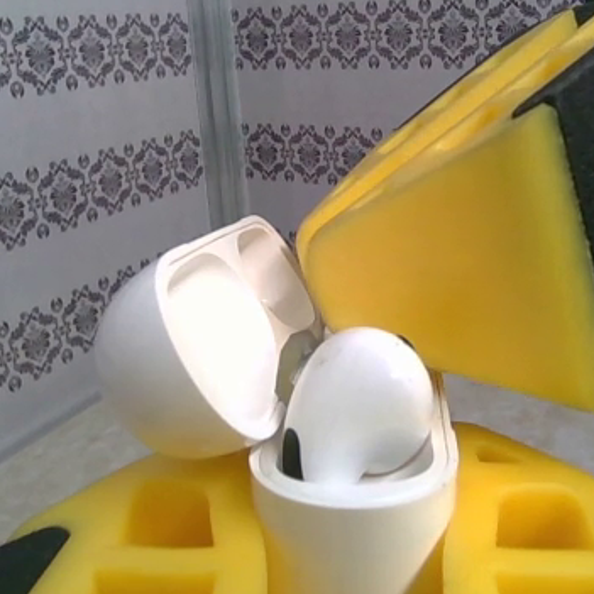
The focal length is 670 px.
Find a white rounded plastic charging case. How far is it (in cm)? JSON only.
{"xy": [190, 339], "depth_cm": 6.3}
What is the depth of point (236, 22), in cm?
78.1
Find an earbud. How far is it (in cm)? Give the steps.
Location: (359, 407)
Edge pixels: (290, 399), (431, 414)
Size in pixels = sqrt((431 - 290)^2 + (414 - 399)^2) = 142 px
Actual size: about 1.5 cm
Distance = focal length * actual size / size in pixels = 670 * 1.5 / 142 = 7.1 cm
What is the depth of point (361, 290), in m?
0.085
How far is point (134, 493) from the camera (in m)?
0.069
